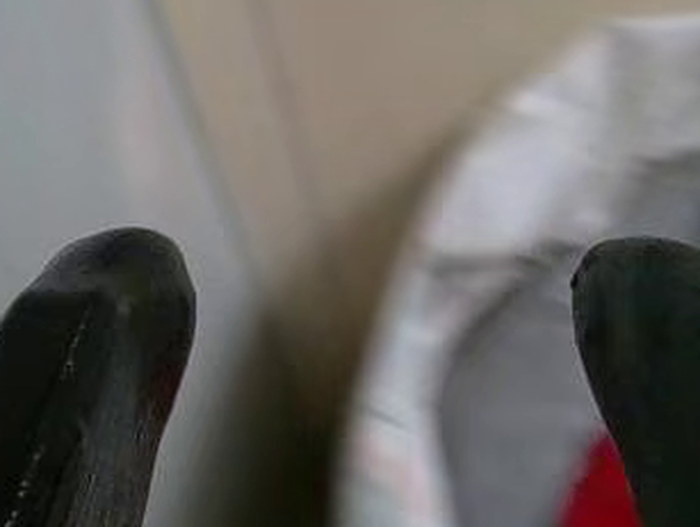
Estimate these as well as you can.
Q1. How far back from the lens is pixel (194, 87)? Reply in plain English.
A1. 52.6 centimeters from the camera.

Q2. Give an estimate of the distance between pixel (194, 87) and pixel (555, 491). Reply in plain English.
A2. Roughly 29.6 centimeters in a straight line.

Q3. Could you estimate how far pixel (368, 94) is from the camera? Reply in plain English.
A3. The camera is 49.8 centimeters from pixel (368, 94).

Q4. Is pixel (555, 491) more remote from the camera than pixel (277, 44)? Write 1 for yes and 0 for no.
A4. 0

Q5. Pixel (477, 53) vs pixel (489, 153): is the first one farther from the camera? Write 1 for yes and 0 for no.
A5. 1

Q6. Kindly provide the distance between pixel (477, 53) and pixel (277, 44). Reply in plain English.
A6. About 10.8 centimeters, straight-line.

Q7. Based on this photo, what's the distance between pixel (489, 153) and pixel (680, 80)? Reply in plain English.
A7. It's about 10.4 centimeters.

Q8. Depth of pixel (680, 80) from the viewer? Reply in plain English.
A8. The depth is 40.6 centimeters.

